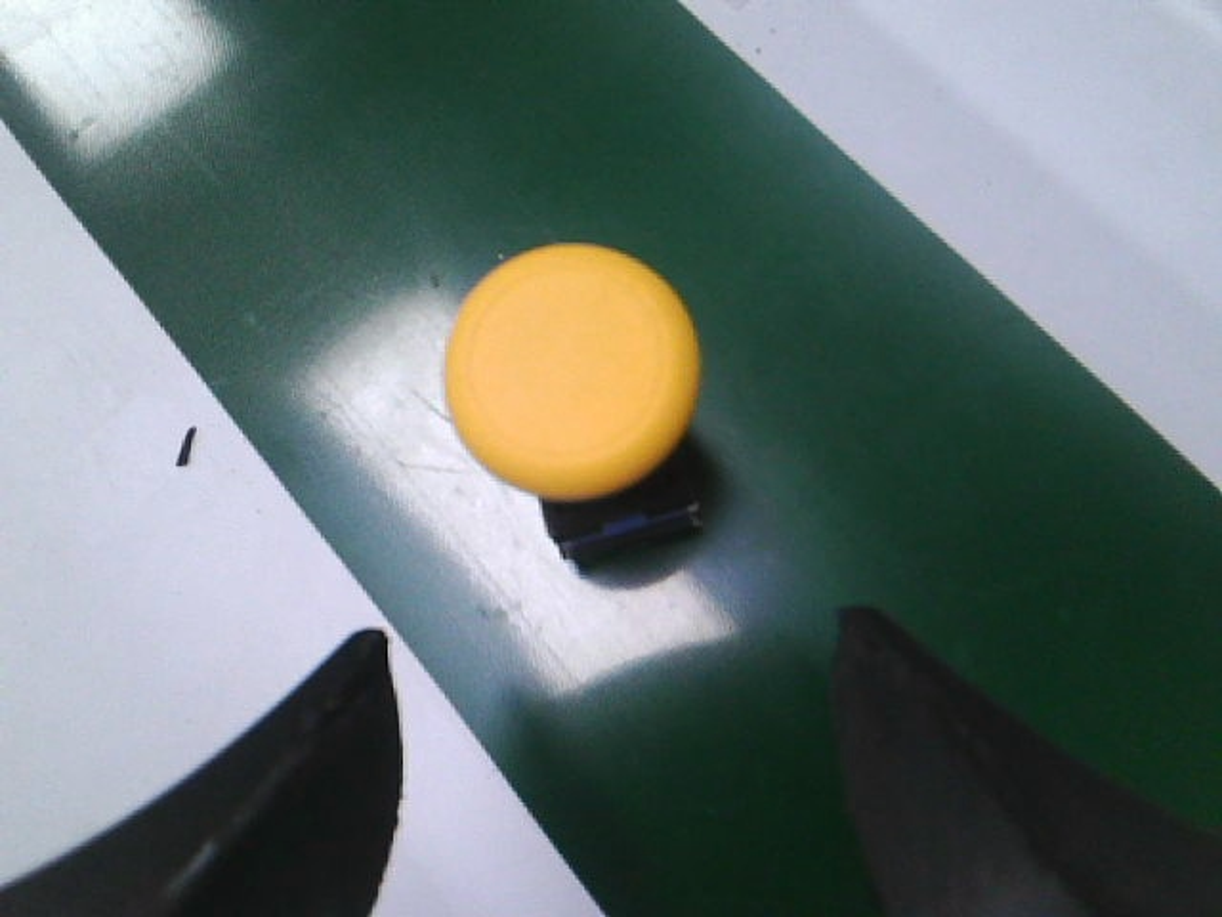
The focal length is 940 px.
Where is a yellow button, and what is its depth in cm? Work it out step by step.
Position in the image: (575, 352)
Edge pixels: (572, 245), (572, 499)
Apparent size = 499 - 245 = 254 px
True size ≈ 3.7 cm
Distance = focal length * true size / apparent size = 940 * 3.7 / 254 = 13.7 cm
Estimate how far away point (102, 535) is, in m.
0.285
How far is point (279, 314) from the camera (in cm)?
22.3
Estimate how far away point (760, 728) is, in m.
0.192
